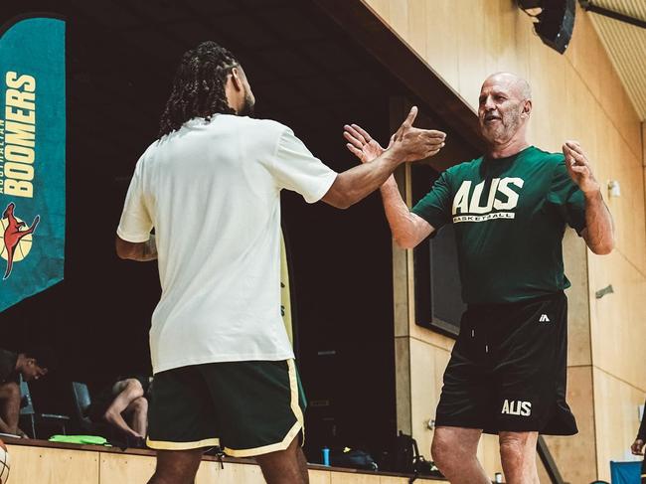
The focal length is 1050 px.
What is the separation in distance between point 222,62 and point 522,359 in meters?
1.52

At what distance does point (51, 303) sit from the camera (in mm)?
15219

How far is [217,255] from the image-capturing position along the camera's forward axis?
3.01 m

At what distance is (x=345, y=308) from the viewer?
12.7 metres

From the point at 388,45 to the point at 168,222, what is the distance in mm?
6188

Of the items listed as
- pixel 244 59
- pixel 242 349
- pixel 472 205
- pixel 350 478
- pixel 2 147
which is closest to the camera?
pixel 242 349

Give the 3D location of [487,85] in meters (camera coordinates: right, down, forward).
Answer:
(0.64, -0.61, 4.09)

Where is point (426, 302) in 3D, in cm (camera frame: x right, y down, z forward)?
(120, 70, 1216)

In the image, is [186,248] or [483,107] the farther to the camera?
[483,107]

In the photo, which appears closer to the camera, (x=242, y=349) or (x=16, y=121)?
(x=242, y=349)

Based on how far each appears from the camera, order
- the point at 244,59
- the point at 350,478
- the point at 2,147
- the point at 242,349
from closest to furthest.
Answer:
the point at 242,349, the point at 2,147, the point at 350,478, the point at 244,59

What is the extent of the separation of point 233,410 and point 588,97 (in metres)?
14.3

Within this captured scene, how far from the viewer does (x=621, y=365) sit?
16578mm

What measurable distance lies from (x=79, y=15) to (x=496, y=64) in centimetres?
445

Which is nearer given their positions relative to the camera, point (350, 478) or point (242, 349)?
point (242, 349)

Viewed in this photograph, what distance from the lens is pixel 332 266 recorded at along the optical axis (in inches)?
512

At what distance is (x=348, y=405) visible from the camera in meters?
12.5

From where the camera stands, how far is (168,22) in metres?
10.5

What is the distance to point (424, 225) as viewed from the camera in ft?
13.7

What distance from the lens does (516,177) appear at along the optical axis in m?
3.97

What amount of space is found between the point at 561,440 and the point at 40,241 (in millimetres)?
9389

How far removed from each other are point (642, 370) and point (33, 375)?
12263 millimetres

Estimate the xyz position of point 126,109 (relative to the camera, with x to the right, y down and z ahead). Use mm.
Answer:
(-2395, -1613, 12812)
